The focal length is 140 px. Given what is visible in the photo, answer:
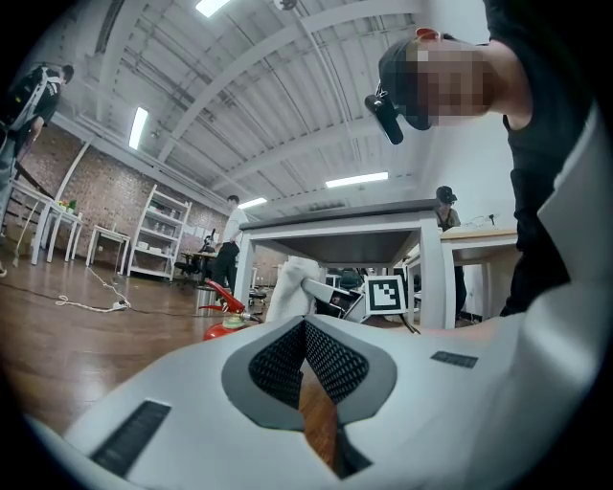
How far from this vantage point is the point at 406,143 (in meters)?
2.108

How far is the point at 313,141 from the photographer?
2.189m

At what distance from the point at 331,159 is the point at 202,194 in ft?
12.517

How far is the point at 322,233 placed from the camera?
0.496m

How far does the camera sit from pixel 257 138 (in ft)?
7.893

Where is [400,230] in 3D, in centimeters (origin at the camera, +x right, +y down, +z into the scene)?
(29.2, -3.3, 38.6)

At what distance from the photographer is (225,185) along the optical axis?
349.3 centimetres

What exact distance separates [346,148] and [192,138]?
10.693 ft

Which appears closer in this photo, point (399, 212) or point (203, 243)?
point (399, 212)

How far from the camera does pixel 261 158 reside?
9.057 ft

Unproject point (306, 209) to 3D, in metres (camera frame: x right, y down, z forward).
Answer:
(0.085, -1.174, 5.193)

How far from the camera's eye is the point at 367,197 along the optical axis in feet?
13.366

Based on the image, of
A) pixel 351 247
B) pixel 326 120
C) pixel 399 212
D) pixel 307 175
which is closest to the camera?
pixel 399 212

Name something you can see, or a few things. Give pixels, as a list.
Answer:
- cloth (286, 286)
- extinguisher (223, 322)

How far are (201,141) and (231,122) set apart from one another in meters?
0.941

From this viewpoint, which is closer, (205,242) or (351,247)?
(351,247)

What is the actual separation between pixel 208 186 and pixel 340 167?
3827mm

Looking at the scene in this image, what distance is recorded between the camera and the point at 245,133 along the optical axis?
2281mm
